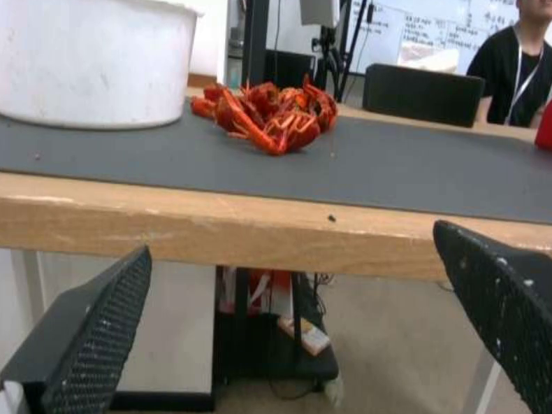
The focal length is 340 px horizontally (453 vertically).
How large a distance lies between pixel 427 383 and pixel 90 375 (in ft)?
4.734

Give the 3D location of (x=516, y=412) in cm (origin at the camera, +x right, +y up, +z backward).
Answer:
(84.1, -54.0, -119.3)

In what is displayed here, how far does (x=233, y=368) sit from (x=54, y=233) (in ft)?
3.352

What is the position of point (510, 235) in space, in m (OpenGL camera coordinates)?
(0.145, -0.013, -0.214)

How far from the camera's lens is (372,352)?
4.555 feet

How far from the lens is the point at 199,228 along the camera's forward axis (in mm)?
175

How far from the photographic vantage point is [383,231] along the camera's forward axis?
0.191 metres

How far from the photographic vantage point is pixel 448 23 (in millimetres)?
2774

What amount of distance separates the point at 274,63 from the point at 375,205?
268.1 centimetres

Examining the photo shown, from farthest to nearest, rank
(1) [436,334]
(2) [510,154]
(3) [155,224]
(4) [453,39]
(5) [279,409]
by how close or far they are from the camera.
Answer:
(4) [453,39] > (1) [436,334] > (5) [279,409] > (2) [510,154] > (3) [155,224]

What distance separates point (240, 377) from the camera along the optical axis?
112.0 cm

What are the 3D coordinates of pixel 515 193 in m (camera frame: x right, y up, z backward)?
(0.204, 0.009, -0.295)

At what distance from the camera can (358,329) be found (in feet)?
4.928

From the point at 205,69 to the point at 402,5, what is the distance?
2.423 metres

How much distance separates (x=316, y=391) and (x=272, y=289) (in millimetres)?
307

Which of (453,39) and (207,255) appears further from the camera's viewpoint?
(453,39)

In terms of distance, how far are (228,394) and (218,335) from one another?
0.541 feet

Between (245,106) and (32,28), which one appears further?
(245,106)

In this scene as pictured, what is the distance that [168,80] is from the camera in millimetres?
326

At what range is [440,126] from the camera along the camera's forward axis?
0.709 metres

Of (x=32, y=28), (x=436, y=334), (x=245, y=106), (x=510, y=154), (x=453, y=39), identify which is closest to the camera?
(x=32, y=28)

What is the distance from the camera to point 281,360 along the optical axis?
3.852 ft

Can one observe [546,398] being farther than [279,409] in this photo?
No
